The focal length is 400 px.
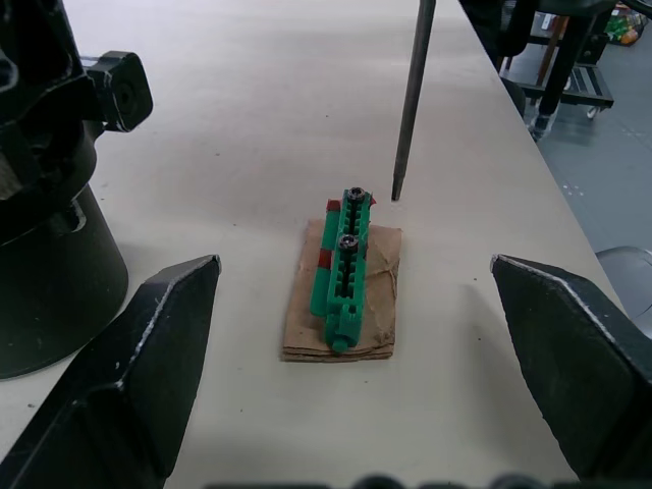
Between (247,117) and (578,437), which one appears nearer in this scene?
(578,437)

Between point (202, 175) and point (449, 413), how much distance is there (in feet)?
0.364

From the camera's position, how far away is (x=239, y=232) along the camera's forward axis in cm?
12.4

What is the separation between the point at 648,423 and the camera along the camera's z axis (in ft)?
0.185

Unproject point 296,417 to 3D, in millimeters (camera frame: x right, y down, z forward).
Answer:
(-6, 37, 83)

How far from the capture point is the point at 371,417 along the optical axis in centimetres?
8.4

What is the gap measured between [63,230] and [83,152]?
0.016 metres

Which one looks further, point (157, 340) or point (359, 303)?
point (359, 303)

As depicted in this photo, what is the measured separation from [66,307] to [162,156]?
0.082 meters

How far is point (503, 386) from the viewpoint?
0.089 metres

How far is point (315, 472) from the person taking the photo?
0.249 feet

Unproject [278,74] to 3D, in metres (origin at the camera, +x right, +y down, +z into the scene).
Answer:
(-0.025, -0.088, 0.211)

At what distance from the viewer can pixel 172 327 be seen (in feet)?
0.223

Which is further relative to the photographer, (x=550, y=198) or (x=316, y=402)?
(x=550, y=198)

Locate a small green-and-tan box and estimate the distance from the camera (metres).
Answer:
(346,276), 0.098 metres

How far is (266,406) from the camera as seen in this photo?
0.279 ft

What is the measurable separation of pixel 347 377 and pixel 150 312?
0.046 m

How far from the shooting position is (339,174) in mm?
148
